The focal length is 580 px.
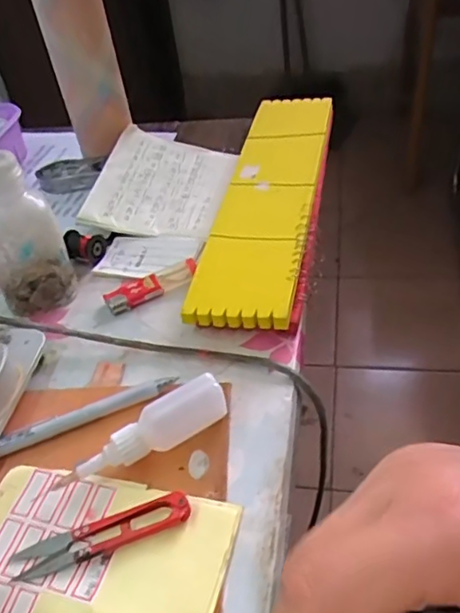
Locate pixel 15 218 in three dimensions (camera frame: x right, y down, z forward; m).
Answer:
(-0.164, -0.067, 0.439)

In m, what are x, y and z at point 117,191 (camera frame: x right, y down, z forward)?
(-0.112, -0.114, 0.575)

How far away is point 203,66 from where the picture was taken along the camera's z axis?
1.843 metres

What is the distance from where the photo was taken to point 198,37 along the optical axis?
1.770 meters

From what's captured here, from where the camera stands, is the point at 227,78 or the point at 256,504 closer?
the point at 256,504

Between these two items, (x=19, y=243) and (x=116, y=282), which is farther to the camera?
(x=116, y=282)

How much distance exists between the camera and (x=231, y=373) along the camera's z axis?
1.345 ft

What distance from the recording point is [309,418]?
1.176 m

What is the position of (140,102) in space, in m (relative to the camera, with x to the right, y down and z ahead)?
(-0.282, -0.638, 1.826)

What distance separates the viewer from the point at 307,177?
1.735 ft

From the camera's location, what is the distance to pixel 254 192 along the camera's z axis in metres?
0.524

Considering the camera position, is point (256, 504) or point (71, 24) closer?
point (256, 504)

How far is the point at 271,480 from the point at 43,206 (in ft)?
0.911

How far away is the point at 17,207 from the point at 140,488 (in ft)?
0.766

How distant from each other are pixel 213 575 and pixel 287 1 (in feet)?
5.520

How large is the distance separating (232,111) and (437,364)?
1.120 meters

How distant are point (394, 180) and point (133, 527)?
1.366 m

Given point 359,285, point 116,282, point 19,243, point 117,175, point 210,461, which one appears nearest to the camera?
point 210,461

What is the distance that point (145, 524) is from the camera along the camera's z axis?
326 mm

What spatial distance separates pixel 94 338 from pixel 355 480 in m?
0.819

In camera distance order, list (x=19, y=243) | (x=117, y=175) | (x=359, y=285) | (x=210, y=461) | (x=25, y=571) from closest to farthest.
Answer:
(x=25, y=571) → (x=210, y=461) → (x=19, y=243) → (x=117, y=175) → (x=359, y=285)

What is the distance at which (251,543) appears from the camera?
0.317 meters

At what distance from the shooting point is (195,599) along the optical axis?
0.966 feet
